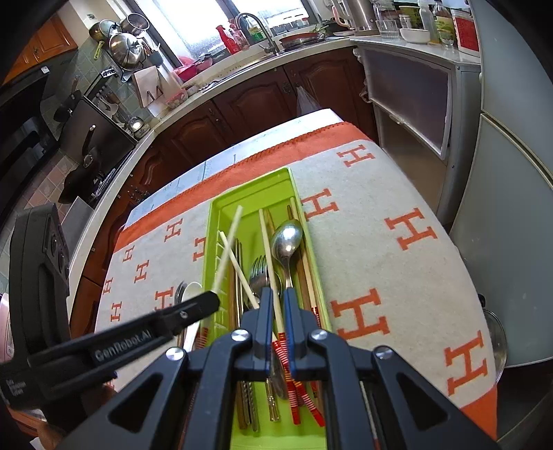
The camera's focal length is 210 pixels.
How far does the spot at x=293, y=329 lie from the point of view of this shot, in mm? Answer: 85 millimeters.
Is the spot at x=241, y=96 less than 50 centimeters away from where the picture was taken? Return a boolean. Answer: False
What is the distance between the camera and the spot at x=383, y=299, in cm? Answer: 17 centimeters.
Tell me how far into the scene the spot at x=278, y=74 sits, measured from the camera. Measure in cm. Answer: 75 centimeters.
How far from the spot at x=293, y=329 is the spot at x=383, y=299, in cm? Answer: 13 centimeters.
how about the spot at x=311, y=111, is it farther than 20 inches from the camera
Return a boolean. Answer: True
